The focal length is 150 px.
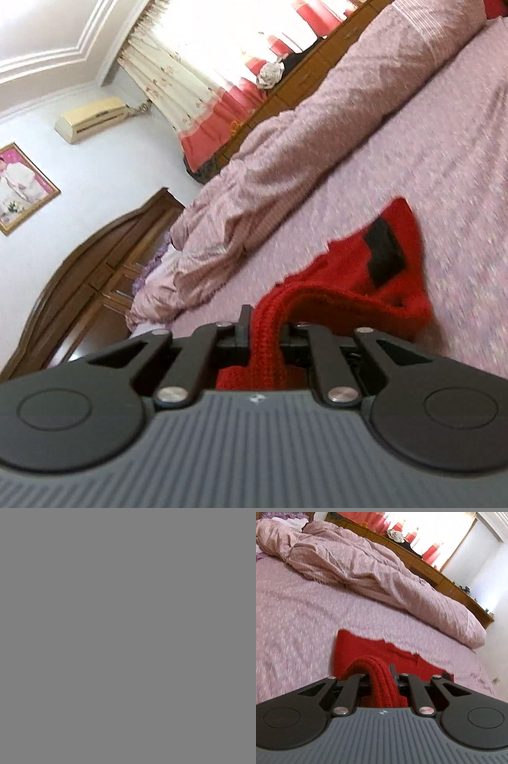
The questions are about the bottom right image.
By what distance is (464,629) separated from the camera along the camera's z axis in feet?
2.79

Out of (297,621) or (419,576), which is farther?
(419,576)

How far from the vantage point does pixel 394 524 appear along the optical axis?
2068 millimetres

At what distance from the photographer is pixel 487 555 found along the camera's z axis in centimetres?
208.5

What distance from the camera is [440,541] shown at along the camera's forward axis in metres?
2.04

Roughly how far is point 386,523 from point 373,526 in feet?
0.98

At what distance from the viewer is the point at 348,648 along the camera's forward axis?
1.087 ft

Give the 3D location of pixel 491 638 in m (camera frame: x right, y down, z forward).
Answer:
(1.649, 0.026, 1.723)

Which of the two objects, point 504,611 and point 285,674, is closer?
point 285,674

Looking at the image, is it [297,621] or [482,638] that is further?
[482,638]

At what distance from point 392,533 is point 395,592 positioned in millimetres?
2056

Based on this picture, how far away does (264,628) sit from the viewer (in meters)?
0.27

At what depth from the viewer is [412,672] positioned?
17.23 inches

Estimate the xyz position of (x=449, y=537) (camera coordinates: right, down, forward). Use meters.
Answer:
(1.262, -1.856, 1.999)

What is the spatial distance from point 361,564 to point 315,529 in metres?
0.54

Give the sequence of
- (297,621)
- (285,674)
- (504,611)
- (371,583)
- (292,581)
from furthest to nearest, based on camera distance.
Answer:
(504,611) > (371,583) > (292,581) > (297,621) > (285,674)

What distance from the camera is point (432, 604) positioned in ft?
2.40

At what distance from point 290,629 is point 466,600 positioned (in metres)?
2.46

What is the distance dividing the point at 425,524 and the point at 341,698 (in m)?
2.91

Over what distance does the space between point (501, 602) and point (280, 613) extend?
8.688ft

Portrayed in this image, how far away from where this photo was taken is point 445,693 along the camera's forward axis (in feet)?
0.24

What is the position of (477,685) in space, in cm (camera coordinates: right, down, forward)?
(48.5, 24.7, 59.6)

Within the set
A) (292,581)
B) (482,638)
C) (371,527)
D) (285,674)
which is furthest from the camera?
(371,527)
